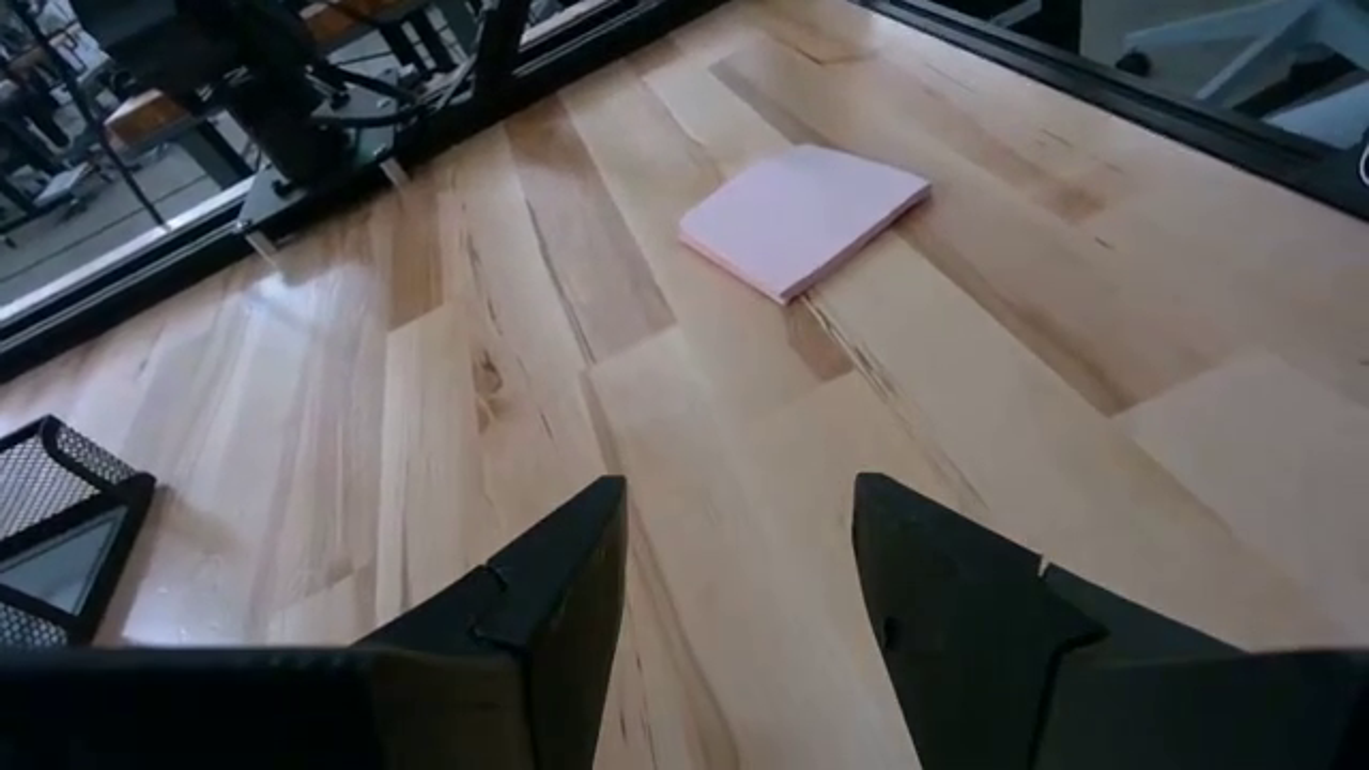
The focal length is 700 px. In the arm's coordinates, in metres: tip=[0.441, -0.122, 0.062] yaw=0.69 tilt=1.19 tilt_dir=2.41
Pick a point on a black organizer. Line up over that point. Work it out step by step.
Black organizer: pixel (73, 493)
Going straight down, the gripper lands at: (856, 704)
Offset right in the picture ≈ -0.338 m
Offset up in the picture ≈ 0.132 m
Picture right, in the arm's axes = (cos(yaw), sin(yaw)) = (cos(0.69), sin(0.69)) = (0.771, 0.637)
Picture up, in the arm's axes = (-sin(yaw), cos(yaw)) = (-0.637, 0.771)
Move = offset right · picture right + offset up · picture up = -0.338 · (0.771, 0.637) + 0.132 · (-0.637, 0.771) = (-0.345, -0.114) m
Target = tip + move = (0.441, -0.122) + (-0.345, -0.114) = (0.096, -0.236) m
Length of the move = √((-0.345)² + (-0.114)²) = 0.363 m
Lined up already (within 0.02 m)? 0.363 ≥ 0.02, so no
